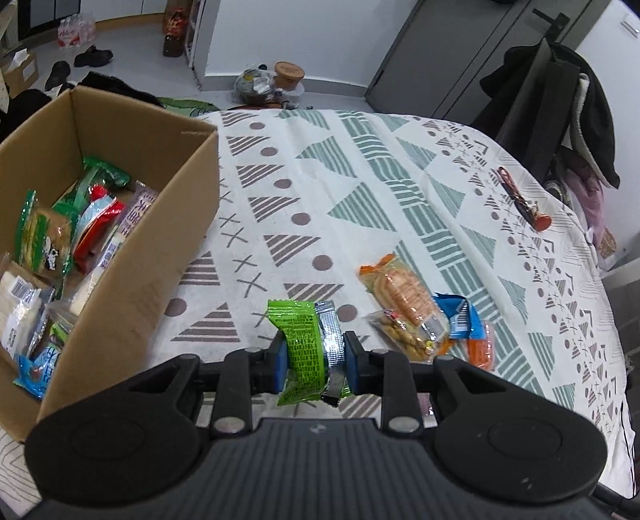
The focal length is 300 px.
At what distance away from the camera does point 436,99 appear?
3.766 feet

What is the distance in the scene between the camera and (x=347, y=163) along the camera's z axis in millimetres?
342

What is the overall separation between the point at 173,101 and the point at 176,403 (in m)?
1.271

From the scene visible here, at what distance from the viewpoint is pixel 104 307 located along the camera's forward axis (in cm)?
10.2

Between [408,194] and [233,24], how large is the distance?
3.592 feet

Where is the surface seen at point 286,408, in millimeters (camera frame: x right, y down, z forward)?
(-21, 93, 180)

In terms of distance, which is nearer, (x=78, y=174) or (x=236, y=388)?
(x=236, y=388)

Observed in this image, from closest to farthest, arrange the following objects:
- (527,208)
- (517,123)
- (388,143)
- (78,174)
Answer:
(78,174)
(388,143)
(527,208)
(517,123)

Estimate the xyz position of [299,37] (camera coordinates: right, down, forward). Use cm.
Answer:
(-8.1, -100.7, 102.1)

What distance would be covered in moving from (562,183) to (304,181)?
78.0 cm

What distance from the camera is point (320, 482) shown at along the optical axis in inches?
1.70

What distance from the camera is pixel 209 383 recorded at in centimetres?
8.8

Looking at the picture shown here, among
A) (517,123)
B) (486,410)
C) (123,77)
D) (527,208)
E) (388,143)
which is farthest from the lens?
(123,77)

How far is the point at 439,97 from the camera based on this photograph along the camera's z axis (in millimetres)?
1132

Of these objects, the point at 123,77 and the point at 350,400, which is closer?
the point at 350,400

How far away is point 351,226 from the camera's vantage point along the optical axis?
28.8 centimetres

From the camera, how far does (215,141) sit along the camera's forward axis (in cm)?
16.4

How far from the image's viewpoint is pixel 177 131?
6.64 inches

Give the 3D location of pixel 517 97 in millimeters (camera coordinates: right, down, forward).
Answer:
(511, -431, 538)

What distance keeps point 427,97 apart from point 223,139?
1.277 meters

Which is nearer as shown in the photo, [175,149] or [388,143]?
[175,149]

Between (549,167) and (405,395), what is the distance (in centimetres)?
71.4

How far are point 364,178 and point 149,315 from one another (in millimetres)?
273
